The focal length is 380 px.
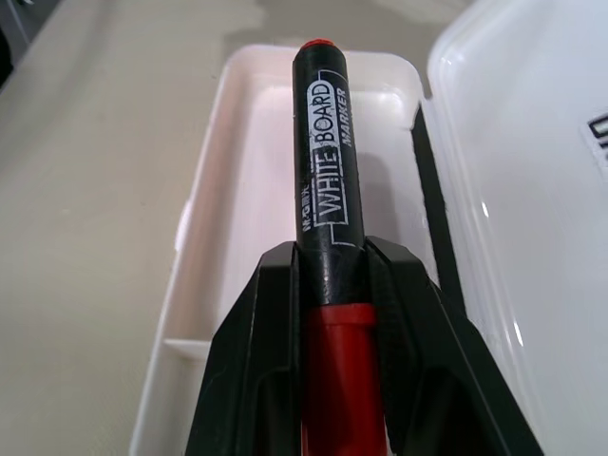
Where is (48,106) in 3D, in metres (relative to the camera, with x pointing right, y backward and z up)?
(-0.127, -0.189, 0.061)

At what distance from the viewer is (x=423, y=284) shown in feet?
0.239

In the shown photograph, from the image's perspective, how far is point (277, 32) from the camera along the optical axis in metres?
0.231

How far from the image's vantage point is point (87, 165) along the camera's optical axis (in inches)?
6.63

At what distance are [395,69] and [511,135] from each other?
2.66 inches

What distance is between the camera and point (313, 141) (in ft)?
0.335

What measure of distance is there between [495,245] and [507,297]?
0.061 feet

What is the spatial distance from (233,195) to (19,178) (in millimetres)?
97

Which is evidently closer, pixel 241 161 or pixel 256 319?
pixel 256 319

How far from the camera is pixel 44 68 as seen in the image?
206mm

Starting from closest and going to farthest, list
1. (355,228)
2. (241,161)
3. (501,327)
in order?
(355,228) < (501,327) < (241,161)

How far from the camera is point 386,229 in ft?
0.479

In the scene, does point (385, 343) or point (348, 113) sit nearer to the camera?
point (385, 343)

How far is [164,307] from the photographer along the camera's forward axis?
0.127 meters

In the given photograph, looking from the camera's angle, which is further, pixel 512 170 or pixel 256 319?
pixel 512 170

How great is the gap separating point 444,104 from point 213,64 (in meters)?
0.128

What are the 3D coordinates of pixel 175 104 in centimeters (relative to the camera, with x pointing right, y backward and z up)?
(-6.3, -19.2, 6.3)

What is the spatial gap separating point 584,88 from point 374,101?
0.086 metres

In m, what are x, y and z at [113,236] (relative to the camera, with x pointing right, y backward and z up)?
(-0.073, -0.148, -0.004)

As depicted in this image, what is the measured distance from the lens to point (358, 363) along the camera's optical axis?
0.242 feet

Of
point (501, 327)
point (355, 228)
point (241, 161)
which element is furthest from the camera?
point (241, 161)

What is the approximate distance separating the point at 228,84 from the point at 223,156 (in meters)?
0.035

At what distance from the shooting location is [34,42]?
0.715ft
